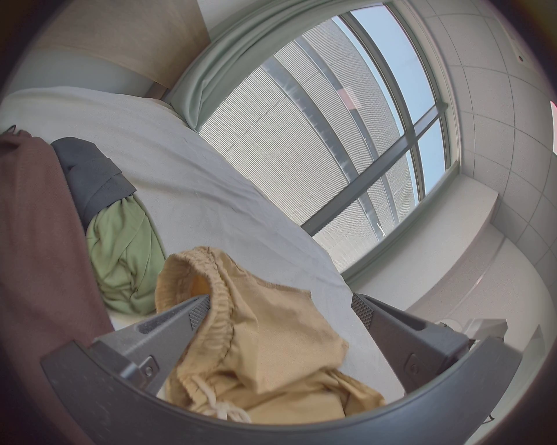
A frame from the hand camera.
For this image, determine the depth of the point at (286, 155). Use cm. Close to 111.0 cm.
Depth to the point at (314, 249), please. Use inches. That's 44.0 in.
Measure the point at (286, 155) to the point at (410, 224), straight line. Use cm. 184.4 cm
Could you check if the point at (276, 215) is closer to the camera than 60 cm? no
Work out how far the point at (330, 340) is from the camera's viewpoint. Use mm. Maybe 311 mm.
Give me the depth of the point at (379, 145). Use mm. 1249 mm, roughly.
